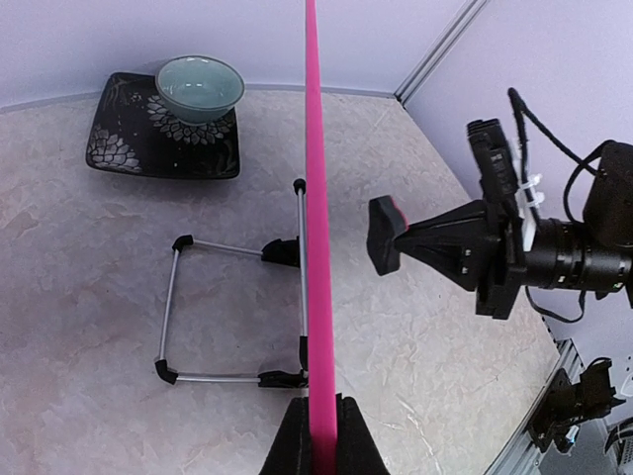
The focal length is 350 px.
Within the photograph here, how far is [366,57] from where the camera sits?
26.59 inches

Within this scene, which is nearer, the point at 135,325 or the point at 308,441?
the point at 308,441

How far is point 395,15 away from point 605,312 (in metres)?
0.767

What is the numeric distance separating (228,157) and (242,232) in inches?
3.98

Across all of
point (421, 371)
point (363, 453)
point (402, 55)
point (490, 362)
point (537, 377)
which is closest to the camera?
point (363, 453)

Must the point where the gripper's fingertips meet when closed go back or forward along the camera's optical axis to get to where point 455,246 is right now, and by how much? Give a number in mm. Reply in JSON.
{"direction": "forward", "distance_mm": 164}

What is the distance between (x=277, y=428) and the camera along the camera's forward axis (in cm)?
30.5

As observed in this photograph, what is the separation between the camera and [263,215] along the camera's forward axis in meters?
0.434

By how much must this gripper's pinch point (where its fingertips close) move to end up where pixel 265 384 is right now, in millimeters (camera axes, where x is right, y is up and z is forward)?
(-52, -93, 227)

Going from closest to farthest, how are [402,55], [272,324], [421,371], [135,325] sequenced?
[135,325] → [272,324] → [421,371] → [402,55]

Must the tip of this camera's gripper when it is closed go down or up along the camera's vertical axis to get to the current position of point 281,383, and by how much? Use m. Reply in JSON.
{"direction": "down", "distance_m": 0.095}

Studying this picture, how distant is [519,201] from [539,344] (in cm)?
52.5

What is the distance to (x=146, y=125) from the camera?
410 millimetres

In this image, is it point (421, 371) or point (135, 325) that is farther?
point (421, 371)

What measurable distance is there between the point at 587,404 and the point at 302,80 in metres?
0.780

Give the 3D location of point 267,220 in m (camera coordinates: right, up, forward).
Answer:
(-0.062, 0.022, 0.434)

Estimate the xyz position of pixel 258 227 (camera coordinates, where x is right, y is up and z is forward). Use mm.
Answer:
(-72, 13, 422)

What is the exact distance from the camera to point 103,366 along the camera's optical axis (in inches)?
10.32

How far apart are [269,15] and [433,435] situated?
0.645 meters

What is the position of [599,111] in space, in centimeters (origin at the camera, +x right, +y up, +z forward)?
(54.7, 24.5, 48.9)

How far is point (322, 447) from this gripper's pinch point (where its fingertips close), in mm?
27

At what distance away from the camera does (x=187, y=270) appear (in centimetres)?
35.2

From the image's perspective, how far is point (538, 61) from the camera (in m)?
0.562

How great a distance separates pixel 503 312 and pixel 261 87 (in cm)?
52.8

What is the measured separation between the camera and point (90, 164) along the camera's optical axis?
32.7 centimetres

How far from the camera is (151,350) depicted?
292mm
